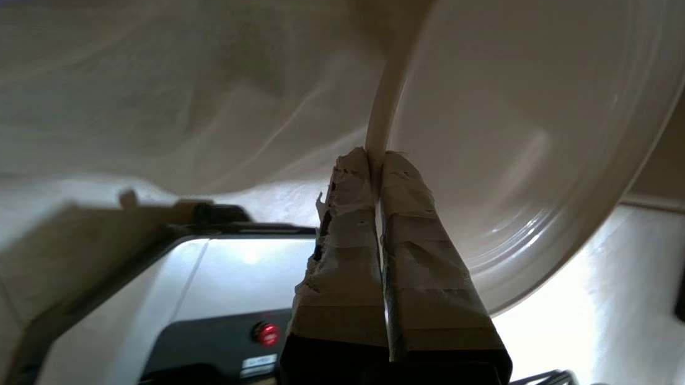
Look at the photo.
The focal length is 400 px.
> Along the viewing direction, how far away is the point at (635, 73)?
Seen from the camera, the point at (635, 73) lies at a depth of 19.7 cm.
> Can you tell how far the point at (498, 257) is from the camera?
Along the camera's viewing axis, the point at (498, 257) is 20.8 cm out.
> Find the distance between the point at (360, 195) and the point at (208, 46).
Between the point at (360, 195) and the point at (208, 46), the distance is 10.1 cm.
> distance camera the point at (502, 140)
The camera sees the point at (502, 140) at a depth of 18.5 cm.
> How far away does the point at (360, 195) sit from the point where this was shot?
The z-distance from the camera to the point at (360, 195) is 11.4 cm.
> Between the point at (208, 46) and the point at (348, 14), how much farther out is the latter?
From the viewpoint, the point at (348, 14) is farther than the point at (208, 46) by approximately 3.0 cm.
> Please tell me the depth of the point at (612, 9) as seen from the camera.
The image puts the point at (612, 9) at a depth of 17.4 cm.
